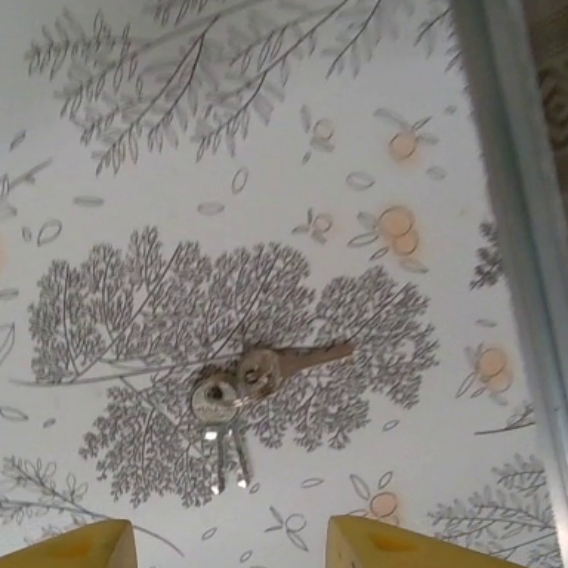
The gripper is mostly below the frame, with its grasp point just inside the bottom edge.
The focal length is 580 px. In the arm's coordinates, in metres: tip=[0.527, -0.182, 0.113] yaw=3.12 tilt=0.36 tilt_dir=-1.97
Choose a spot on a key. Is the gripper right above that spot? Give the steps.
Key: at (265, 369)
Spot straight below the gripper: (188, 405)
Offset right in the image ≈ 0.025 m
Offset up in the image ≈ 0.012 m
Image right, in the arm's axes = (cos(yaw), sin(yaw)) = (cos(3.12), sin(3.12)) = (-1.000, 0.022)
Image up, in the arm's axes = (-sin(yaw), cos(yaw)) = (-0.022, -1.000)
Move = offset right * image right + offset up * image up = 0.025 * (-1.000, 0.022) + 0.012 * (-0.022, -1.000) = (-0.025, -0.011) m
Goal = tip + move = (0.527, -0.182) + (-0.025, -0.011) = (0.502, -0.193) m
Distance to move = sqrt((-0.025)^2 + (-0.011)^2) = 0.027 m
Lined up (within 0.02 m)? 0.027 >= 0.02, so no
